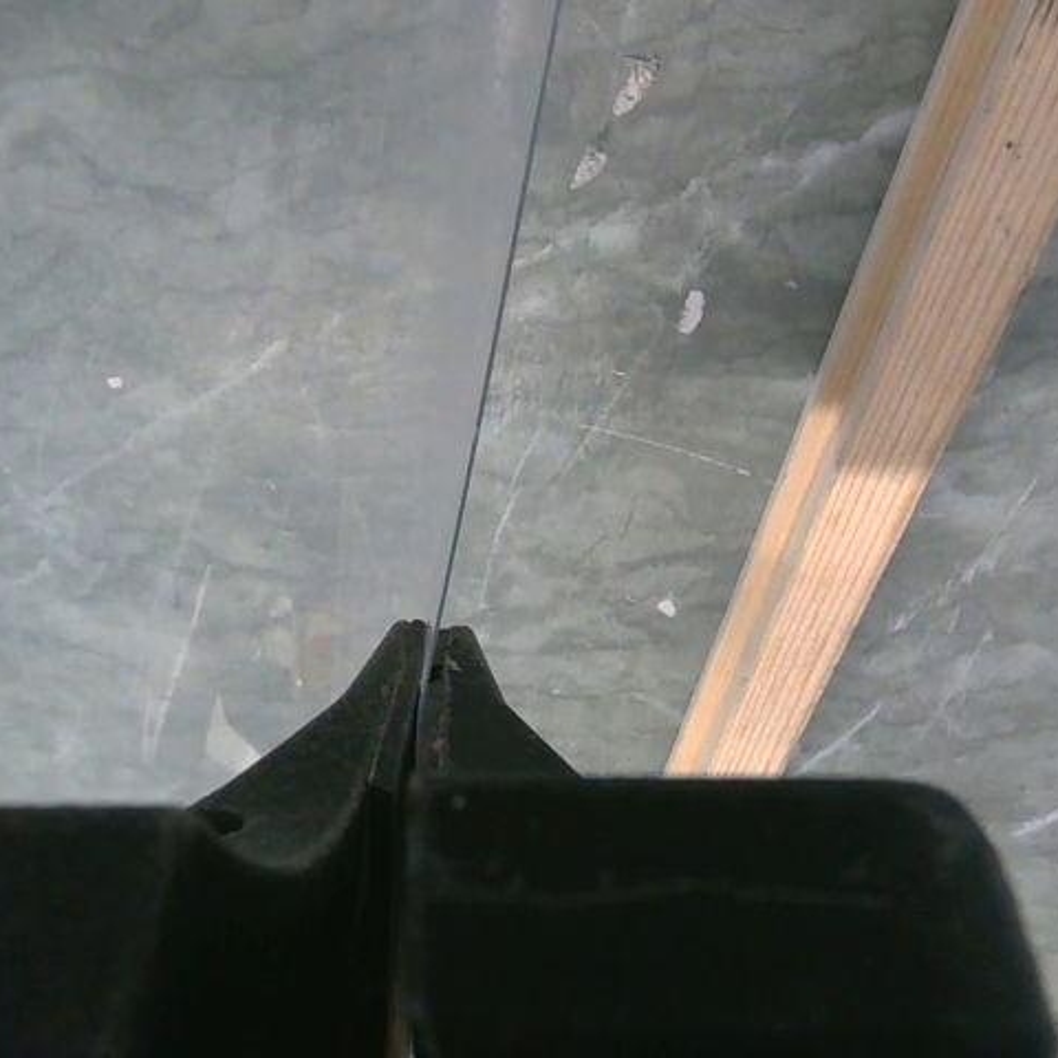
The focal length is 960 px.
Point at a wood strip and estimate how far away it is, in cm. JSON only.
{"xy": [1041, 56], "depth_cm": 12.5}
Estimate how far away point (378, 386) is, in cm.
20.0
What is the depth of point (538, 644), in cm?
22.6
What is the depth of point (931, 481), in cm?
17.9
